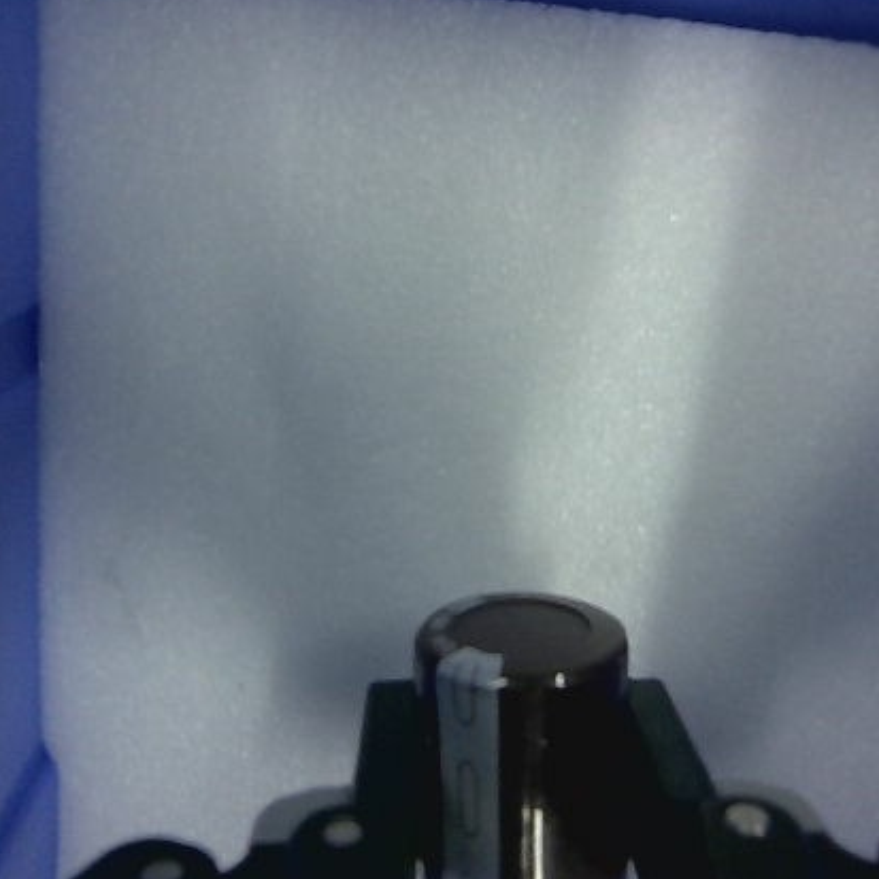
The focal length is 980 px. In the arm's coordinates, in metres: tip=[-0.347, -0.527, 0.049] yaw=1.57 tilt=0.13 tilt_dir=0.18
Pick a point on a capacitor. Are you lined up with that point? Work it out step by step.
Capacitor: pixel (522, 648)
Where the gripper would land: (498, 637)
Error right in the picture ≈ -0.001 m
Error up in the picture ≈ 0.027 m
Picture right, in the arm's axes = (cos(yaw), sin(yaw)) = (cos(1.57), sin(1.57)) = (0.001, 1.000)
Picture up, in the arm's axes = (-sin(yaw), cos(yaw)) = (-1.000, 0.001)
Move = error right * picture right + error up * picture up = -0.001 * (0.001, 1.000) + 0.027 * (-1.000, 0.001) = (-0.027, -0.001) m
New position = tip + move = (-0.347, -0.527) + (-0.027, -0.001) = (-0.374, -0.528) m
Distance to move = sqrt((-0.027)^2 + (-0.001)^2) = 0.027 m
Lined up (within 0.02 m)? 0.027 >= 0.02, so no
